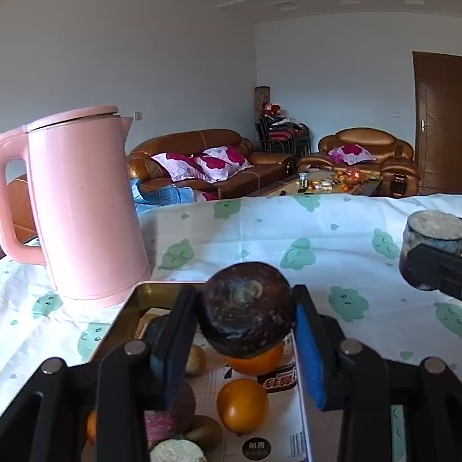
Drawing a vertical line through the dark round fruit at x=247, y=309, how many of the pink kettle and the dark round fruit at x=247, y=309 lie strictly to its right in the picture: one or none?
none
Moving straight from the camera at a steady speed, which of the dark round fruit at x=247, y=309 or the pink kettle would be reached later?
the pink kettle
In image pixels, stepping by dx = x of the pink kettle minus x of the dark round fruit at x=247, y=309 moves you which way, left or right?
left
Stretching a string straight from the camera to each, which of the dark round fruit at x=247, y=309 or the pink kettle needs less string?
the dark round fruit
